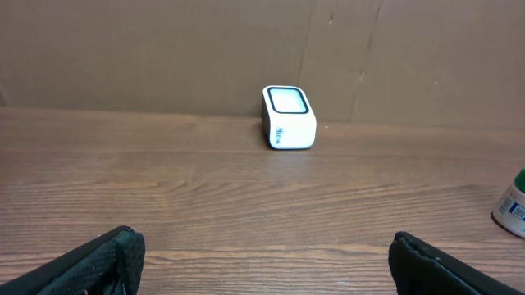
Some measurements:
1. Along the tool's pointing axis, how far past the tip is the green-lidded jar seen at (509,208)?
21.9 centimetres
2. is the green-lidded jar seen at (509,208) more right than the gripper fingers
yes
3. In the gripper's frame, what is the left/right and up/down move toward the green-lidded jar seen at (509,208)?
33.9 centimetres right, 16.2 centimetres down
